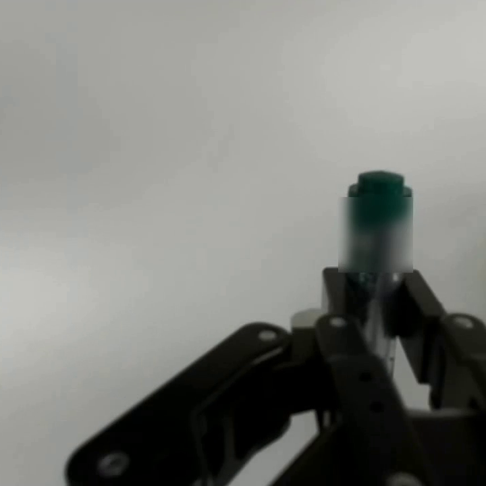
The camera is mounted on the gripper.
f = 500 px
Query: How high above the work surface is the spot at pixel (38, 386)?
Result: about 0.0 cm
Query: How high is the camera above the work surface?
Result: about 28.3 cm
